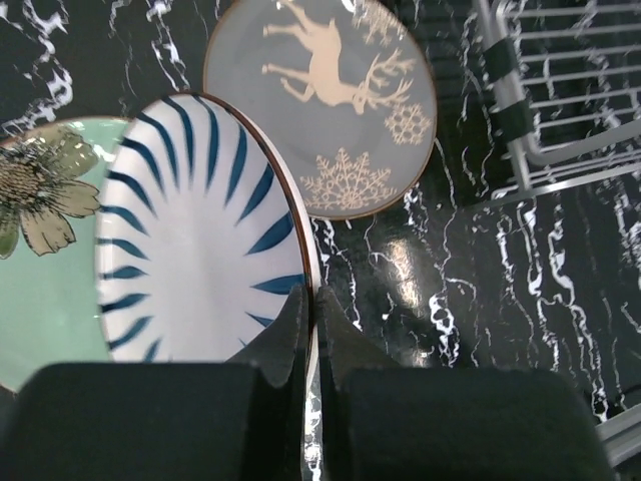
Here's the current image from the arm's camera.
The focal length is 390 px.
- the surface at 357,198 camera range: 345 millimetres
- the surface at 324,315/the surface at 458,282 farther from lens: The surface at 458,282
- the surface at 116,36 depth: 315 millimetres
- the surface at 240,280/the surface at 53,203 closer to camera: The surface at 240,280
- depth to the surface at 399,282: 382 millimetres
